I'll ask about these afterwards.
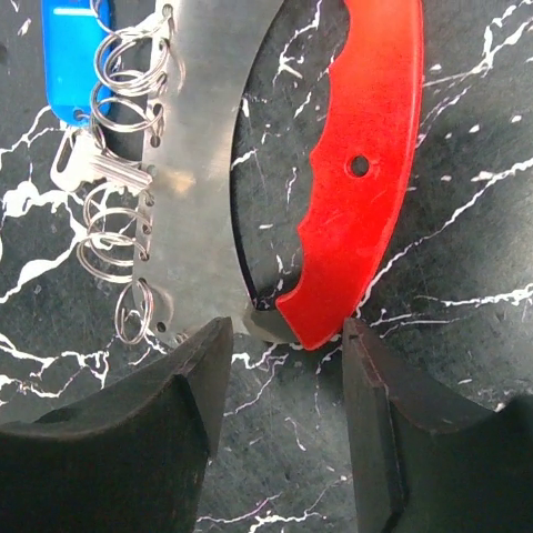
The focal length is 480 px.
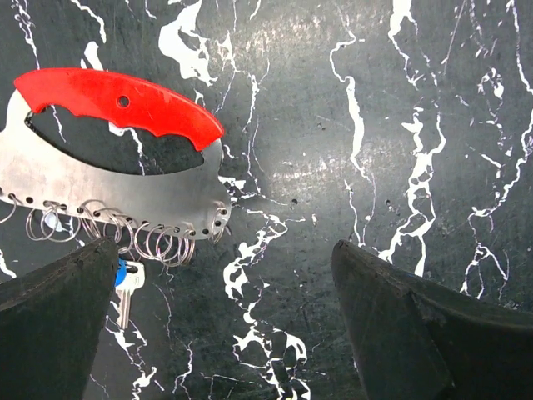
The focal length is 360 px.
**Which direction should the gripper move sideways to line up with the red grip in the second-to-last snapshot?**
right

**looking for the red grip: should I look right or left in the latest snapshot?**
left

